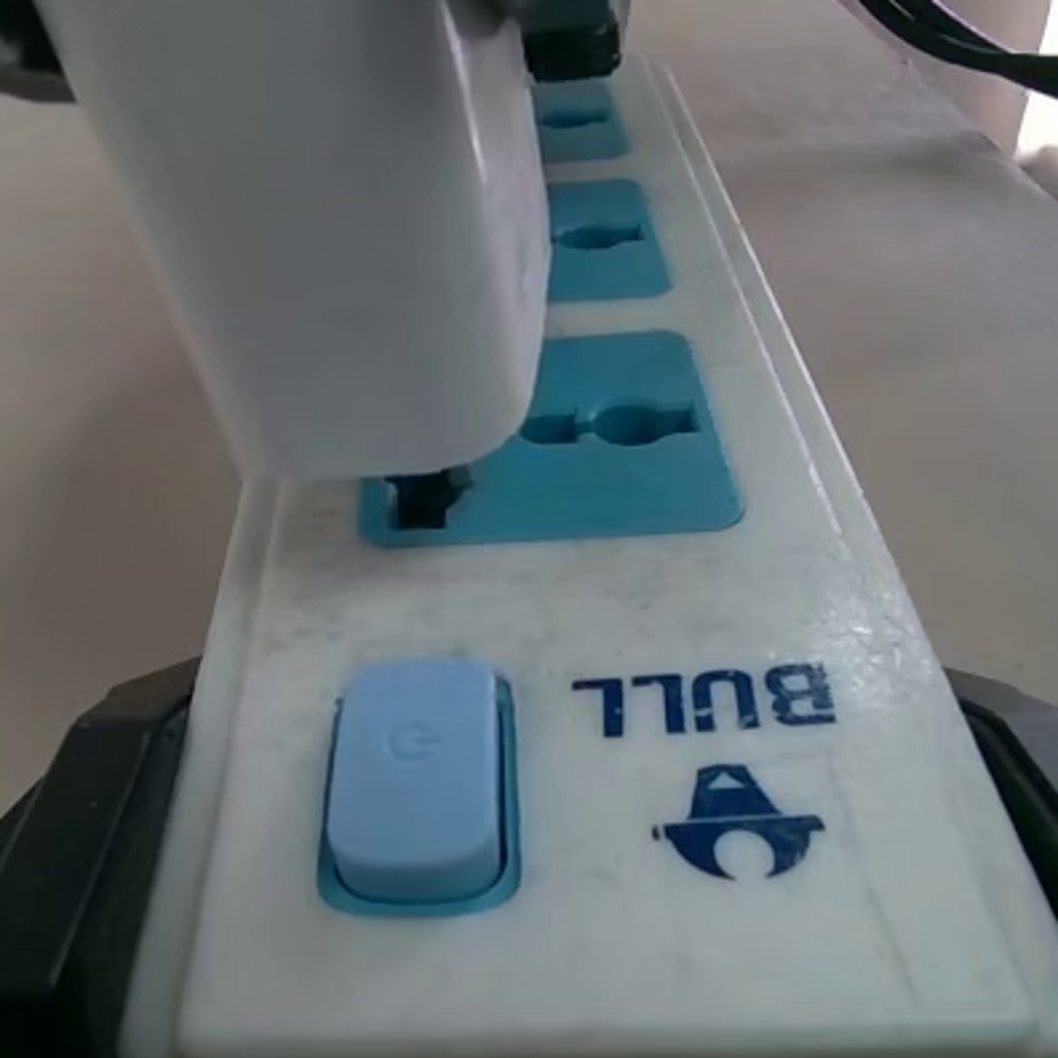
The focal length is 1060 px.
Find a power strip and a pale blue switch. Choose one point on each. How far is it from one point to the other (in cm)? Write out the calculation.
Power strip: pixel (770, 968), depth ≈ 6.0 cm
Pale blue switch: pixel (415, 824), depth ≈ 6.3 cm
Gap in the image plane ≈ 2.2 cm
Depth gap = 6.3 - 6.0 = 0.3 cm
Total distance = √(gap in the image plane² + depth gap²) = √(2.2² + 0.3²) = 2.2 cm
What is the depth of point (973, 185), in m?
0.20
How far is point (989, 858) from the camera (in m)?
0.06
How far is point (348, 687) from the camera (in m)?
0.07
